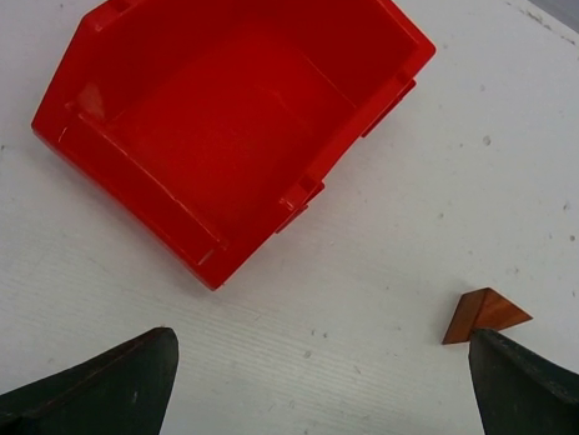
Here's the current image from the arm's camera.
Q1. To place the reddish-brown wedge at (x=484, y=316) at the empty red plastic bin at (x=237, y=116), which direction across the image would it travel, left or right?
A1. left

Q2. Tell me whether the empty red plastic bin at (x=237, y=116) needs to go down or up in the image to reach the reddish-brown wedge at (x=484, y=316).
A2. down

